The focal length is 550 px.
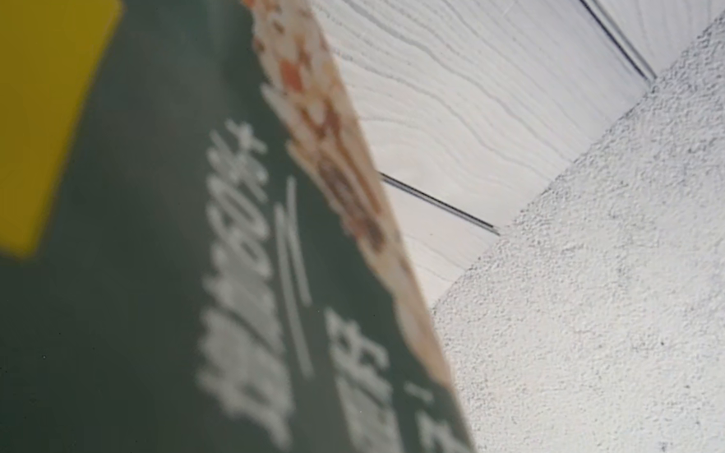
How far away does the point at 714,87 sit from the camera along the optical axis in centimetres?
42.4

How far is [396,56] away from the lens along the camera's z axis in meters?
0.426

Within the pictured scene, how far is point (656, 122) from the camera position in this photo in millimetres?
439

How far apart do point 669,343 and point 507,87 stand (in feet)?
0.693

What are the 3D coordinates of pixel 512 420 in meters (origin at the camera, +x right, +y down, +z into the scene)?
(0.125, 0.160, 0.505)

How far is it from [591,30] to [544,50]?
2.9 cm

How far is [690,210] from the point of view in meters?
0.438

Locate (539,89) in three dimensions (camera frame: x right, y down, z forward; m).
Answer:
(0.119, -0.088, 0.439)

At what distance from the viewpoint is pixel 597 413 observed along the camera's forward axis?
47.9 cm

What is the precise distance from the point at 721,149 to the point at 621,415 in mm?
193

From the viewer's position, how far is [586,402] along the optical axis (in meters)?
0.480

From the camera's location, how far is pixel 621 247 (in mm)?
457

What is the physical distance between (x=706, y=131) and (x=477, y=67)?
152 mm

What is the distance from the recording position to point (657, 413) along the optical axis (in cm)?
46.3

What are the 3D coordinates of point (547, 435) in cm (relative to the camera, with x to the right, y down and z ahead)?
(15.1, 16.7, 49.6)

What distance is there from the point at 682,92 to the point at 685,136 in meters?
0.027

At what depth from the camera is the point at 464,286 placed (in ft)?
1.657

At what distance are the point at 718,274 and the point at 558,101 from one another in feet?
0.507
